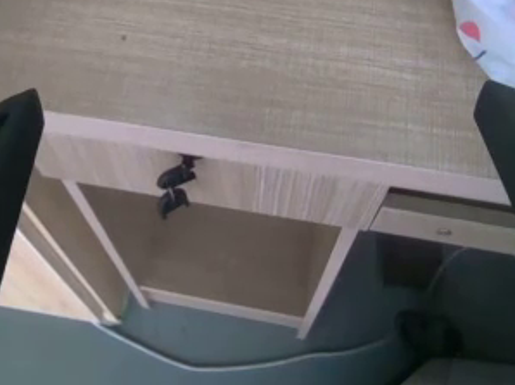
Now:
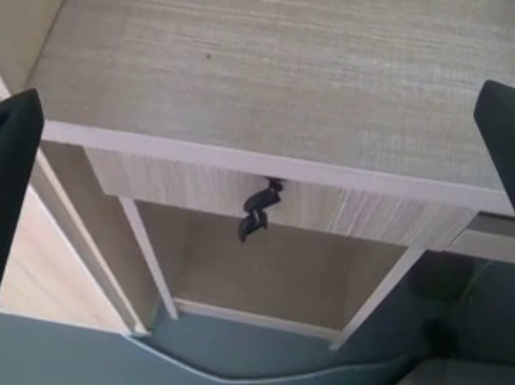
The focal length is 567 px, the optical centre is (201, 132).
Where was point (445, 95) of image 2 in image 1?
[349, 73]
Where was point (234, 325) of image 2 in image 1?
[204, 314]
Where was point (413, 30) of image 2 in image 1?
[325, 10]
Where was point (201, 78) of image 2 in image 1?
[114, 58]
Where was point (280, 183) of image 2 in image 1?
[192, 160]
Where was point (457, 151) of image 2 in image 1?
[354, 125]
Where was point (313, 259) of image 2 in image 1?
[279, 248]
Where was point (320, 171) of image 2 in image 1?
[222, 146]
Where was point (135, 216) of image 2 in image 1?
[82, 200]
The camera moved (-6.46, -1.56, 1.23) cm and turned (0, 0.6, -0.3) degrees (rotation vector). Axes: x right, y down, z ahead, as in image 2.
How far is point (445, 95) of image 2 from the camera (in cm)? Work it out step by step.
Match in image 1: (349, 73)
Lens distortion: small
Corrected for the turn = (349, 73) rotated by (0, -0.6, 0.3) degrees = (343, 74)
Disparity in x = 343 − 445 = -102 px
Pixels from centre = 343 − 201 = 142 px
Depth = (focal length × move right − pixels from centre × move ahead) / disparity = (567 × (-6.46) − 142 × 1.23) / (-102) = (-3662.82 − 174.66) / (-102) = -3837.48 / (-102) = 37.6 cm
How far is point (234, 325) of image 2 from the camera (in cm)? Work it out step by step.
Match in image 1: (204, 314)
Lens distortion: small
Corrected for the turn = (204, 314) rotated by (0, -0.6, 0.3) degrees = (197, 314)
Disparity in x = 197 − 234 = -37 px
Pixels from centre = 197 − 201 = -4 px
Depth = (focal length × move right − pixels from centre × move ahead) / disparity = (567 × (-6.46) − (-4) × 1.23) / (-37) = (-3662.82 − (-4.92)) / (-37) = -3657.9 / (-37) = 98.9 cm
